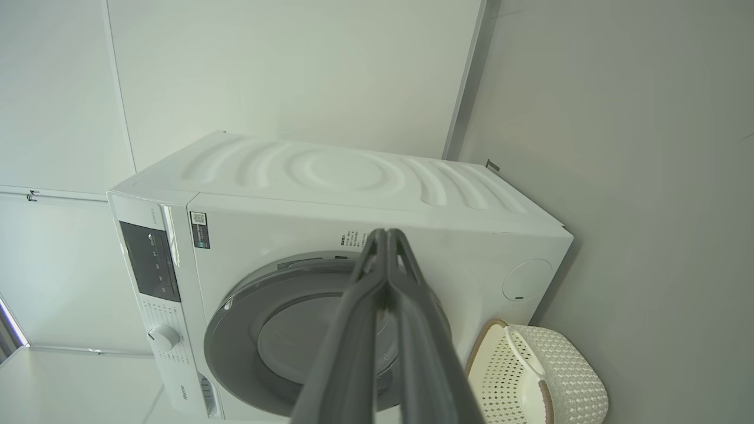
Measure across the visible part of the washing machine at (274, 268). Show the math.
True size ≈ 86.5 cm
Edge pixels: (141, 313), (514, 188)
Size in the image = √((514 - 141)² + (313 - 188)²) = 393 px
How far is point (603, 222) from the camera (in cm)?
52.8
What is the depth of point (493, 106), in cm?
94.3
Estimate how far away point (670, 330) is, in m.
0.399
